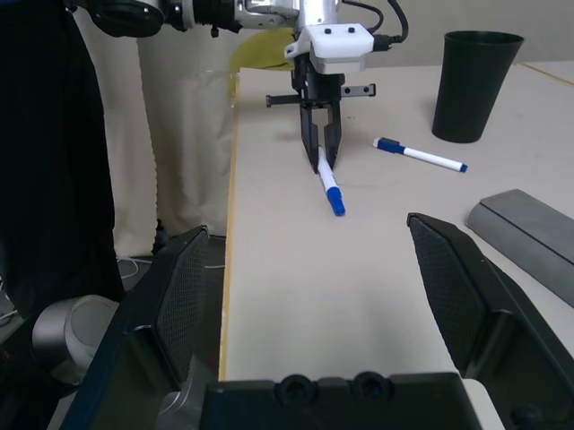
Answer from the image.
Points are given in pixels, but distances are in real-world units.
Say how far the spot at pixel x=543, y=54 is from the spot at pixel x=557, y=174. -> Best guess: 116.8 cm.
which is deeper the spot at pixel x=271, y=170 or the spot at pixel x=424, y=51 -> The more distant is the spot at pixel x=424, y=51.
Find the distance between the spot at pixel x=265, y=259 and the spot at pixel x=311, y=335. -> I get 7.7 cm.
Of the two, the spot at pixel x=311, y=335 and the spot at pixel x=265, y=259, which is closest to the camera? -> The spot at pixel x=311, y=335 is closer to the camera.
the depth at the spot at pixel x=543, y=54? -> Looks like 121.8 cm.
